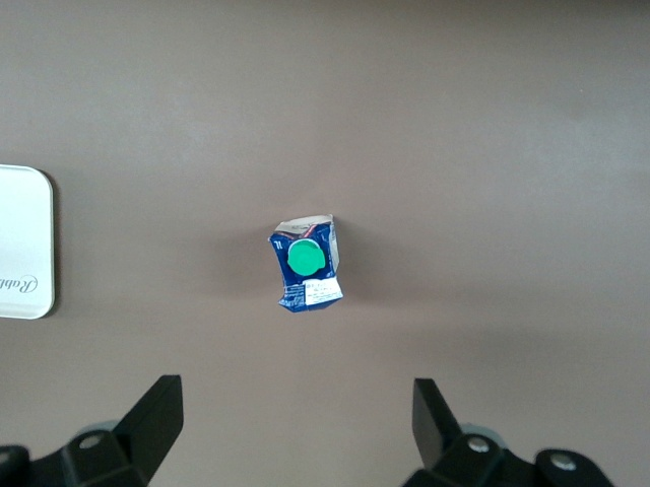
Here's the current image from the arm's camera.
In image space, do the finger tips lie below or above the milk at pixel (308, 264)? The finger tips appear below the milk at pixel (308, 264) in the photo.
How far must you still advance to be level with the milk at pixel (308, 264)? Around 20.3 cm forward.
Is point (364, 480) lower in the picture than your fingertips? Yes.
